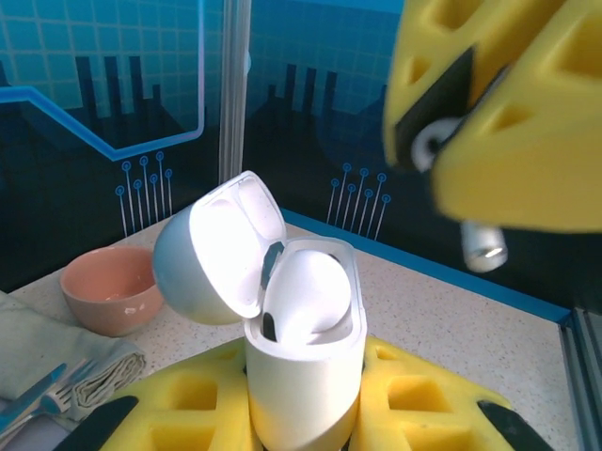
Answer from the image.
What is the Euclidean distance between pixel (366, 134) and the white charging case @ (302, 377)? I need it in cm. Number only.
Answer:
67.0
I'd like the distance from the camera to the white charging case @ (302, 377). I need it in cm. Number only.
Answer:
6.0
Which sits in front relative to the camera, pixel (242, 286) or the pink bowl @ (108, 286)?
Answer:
pixel (242, 286)
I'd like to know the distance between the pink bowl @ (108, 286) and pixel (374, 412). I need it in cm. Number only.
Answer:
50.3
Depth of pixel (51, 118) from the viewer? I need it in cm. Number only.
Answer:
48.2
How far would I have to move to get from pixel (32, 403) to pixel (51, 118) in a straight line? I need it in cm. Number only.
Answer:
34.8
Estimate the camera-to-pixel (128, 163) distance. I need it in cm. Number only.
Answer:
61.4
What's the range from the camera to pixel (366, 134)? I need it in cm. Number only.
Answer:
68.9
